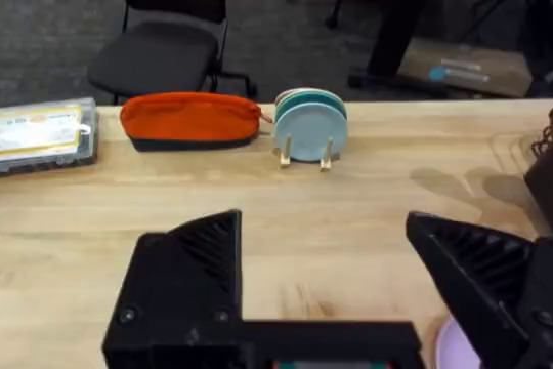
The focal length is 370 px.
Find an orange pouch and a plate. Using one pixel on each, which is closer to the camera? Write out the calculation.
Orange pouch: pixel (192, 118), depth ≈ 61.5 cm
Plate: pixel (452, 349), depth ≈ 48.0 cm
Comparison: 48.0 < 61.5
Answer: plate
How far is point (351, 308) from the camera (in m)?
0.511
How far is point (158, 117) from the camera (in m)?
0.620
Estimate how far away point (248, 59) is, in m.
2.065
